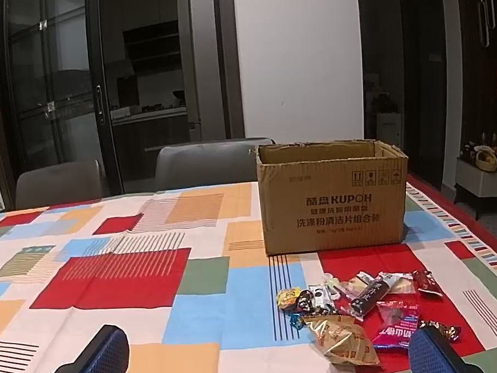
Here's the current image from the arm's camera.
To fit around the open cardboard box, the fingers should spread 9.1 inches.
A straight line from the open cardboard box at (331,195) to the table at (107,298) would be 14.7 inches long.
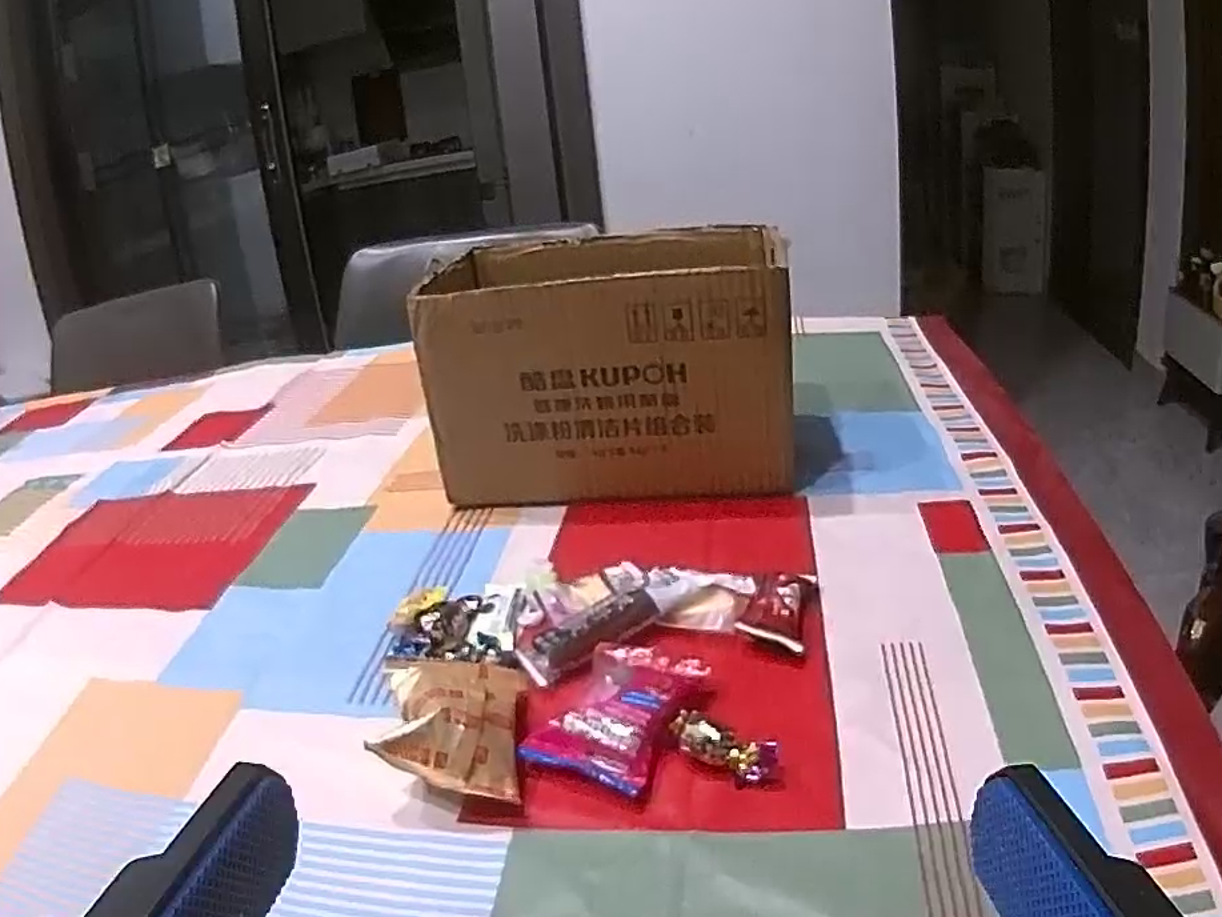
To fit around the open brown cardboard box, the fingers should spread 9.1 inches.
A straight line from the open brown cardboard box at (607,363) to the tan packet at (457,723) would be 9.8 inches long.
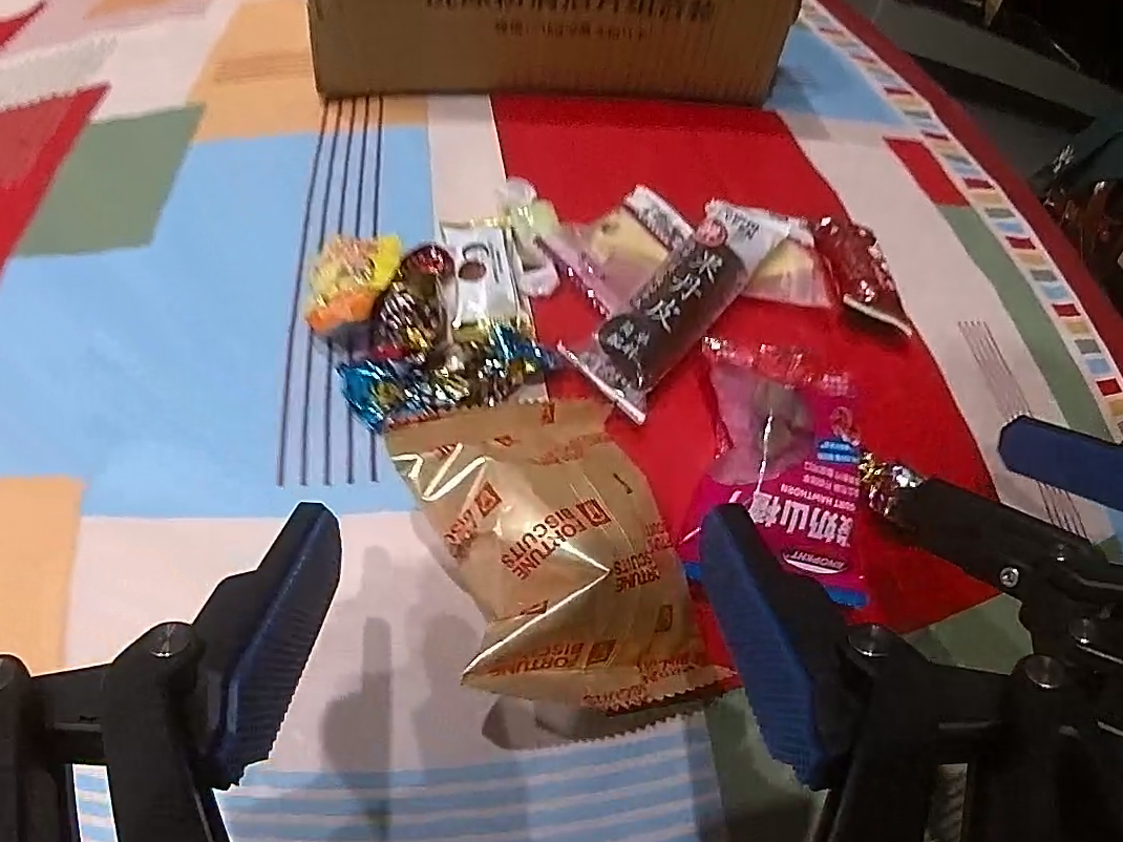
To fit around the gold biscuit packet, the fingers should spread 1.8 inches.
